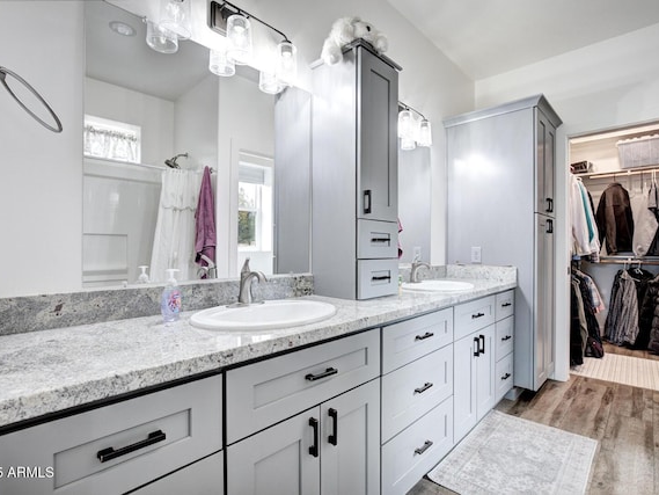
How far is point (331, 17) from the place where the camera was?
1.94 m

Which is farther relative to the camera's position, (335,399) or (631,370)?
(631,370)

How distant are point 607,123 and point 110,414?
3591 mm

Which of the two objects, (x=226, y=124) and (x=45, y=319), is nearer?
(x=45, y=319)

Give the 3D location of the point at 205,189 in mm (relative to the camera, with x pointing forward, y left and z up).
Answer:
(1442, 506, 238)

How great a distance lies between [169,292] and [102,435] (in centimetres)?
54

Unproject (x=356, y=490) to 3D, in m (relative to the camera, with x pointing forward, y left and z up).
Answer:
(1.19, -0.09, -0.84)

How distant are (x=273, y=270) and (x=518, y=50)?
2.85m

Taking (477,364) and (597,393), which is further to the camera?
(597,393)

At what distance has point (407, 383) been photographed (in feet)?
4.67

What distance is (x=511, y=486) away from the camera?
61.9 inches

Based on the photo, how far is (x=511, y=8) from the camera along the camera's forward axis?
2379 millimetres

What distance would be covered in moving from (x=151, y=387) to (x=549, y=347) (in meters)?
3.07

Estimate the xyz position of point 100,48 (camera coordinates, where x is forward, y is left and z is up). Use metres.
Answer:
(1.18, 0.76, 0.66)

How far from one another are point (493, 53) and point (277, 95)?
2274mm

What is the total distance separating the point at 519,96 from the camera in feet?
10.4

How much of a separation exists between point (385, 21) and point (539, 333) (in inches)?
98.0

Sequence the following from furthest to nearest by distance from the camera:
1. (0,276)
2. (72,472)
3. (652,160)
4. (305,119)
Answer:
(652,160) → (305,119) → (0,276) → (72,472)

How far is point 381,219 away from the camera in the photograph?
175 centimetres

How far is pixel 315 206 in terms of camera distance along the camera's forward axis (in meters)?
1.79

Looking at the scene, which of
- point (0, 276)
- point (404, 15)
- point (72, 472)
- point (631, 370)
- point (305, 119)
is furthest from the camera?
point (631, 370)

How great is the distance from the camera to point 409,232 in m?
2.55

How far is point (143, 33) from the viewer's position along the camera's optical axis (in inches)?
50.5
